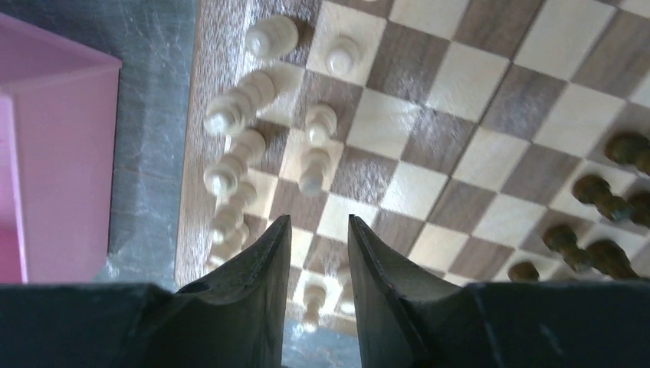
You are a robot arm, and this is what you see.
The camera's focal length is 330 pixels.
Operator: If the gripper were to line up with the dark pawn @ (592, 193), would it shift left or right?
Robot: right
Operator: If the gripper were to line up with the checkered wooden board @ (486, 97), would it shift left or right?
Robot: right
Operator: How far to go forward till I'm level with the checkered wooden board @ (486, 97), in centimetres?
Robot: roughly 4.9 cm
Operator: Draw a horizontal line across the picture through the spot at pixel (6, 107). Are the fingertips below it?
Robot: yes
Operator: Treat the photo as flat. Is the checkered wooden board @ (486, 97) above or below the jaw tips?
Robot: above
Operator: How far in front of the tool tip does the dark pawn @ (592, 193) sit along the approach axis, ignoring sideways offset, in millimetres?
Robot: roughly 18 mm
